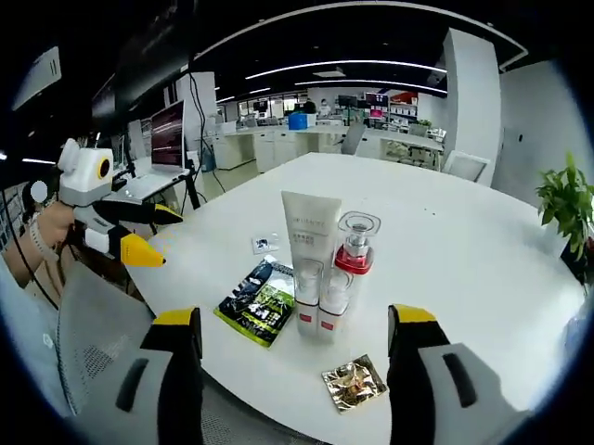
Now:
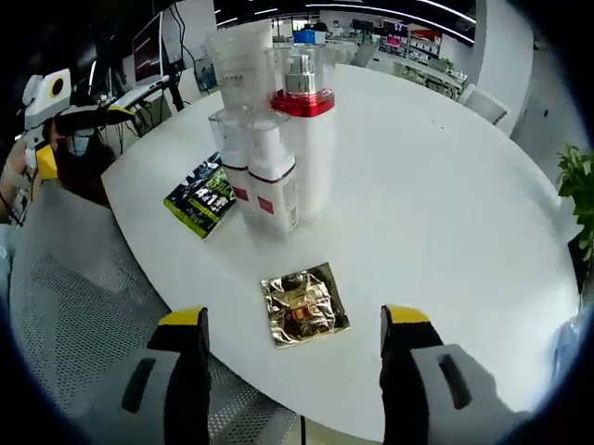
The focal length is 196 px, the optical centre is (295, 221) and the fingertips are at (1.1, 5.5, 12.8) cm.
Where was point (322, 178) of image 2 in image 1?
[361, 301]
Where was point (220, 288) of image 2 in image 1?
[291, 384]
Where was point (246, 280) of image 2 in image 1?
[309, 374]
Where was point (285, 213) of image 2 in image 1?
[339, 329]
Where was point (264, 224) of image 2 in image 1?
[319, 335]
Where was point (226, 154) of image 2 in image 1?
[301, 294]
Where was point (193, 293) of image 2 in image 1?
[267, 391]
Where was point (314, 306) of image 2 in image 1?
[361, 383]
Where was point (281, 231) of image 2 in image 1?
[332, 338]
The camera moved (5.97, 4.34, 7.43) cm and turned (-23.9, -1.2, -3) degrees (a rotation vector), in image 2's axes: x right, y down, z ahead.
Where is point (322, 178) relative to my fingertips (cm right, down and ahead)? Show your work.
Same point in image 1: (361, 301)
Lens distortion: too large to triangulate
Depth ≈ 16.0 cm
Right of the camera = (x - centre x) · depth / focal length = (322 - 295) · 16.0 / 196 = 2.2 cm
Down from the camera = (y - centre y) · depth / focal length = (178 - 221) · 16.0 / 196 = -3.5 cm
From the fingertips = (right, down, depth) - fingertips = (2.2, -3.5, 16.0) - (1.1, 5.5, 12.8) = (1.1, -9.0, 3.2) cm
Would closing now pinch that exact spot? no
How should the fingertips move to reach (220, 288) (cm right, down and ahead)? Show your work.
Same point in image 1: (291, 384)
Lens distortion: significant, but it mostly cancels in the depth
Corrected for the turn = (291, 384) rotated by (23.9, 1.2, 3) degrees = (291, 276)
Shift in x = 291 - 220 = 71 px
Pixels from centre = 291 - 295 = -4 px
Depth = (focal length · move right - pixels from centre · move ahead) / shift = (196 · 5.97 - (-4) · 7.43) / 71 = (1170.12 - (-29.72)) / 71 = 1199.84 / 71 = 16.9 cm
Right of the camera ≈ -7.2 cm
Down from the camera ≈ 6.4 cm
From the fingertips = (right, down, depth) - fingertips = (-7.2, 6.4, 16.9) - (1.1, 5.5, 12.8) = (-8.3, 0.9, 4.1) cm
Would closing now pinch that exact spot? no
